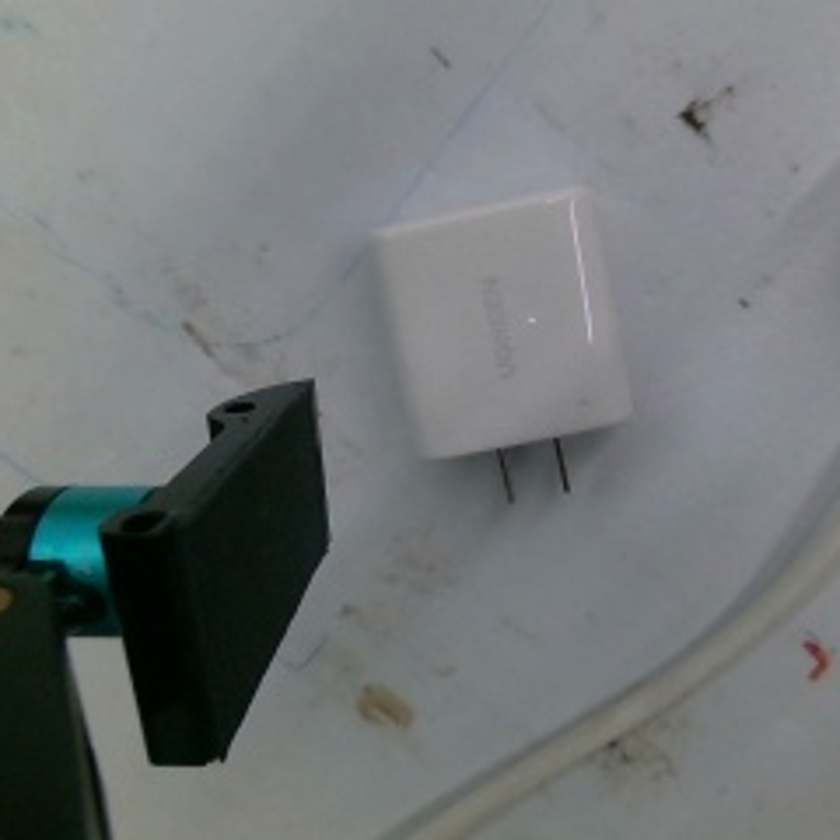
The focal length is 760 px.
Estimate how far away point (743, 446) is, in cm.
18.3
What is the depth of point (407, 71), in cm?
16.9
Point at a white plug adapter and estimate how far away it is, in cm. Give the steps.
Location: (495, 288)
Endpoints: (479, 212), (526, 438)
Span in pixels = √((526 − 479)² + (438 − 212)²) = 231 px
True span ≈ 4.8 cm
Depth = focal length × true span ÷ span in pixels = 760 × 4.8 ÷ 231 = 15.8 cm
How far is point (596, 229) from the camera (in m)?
0.158
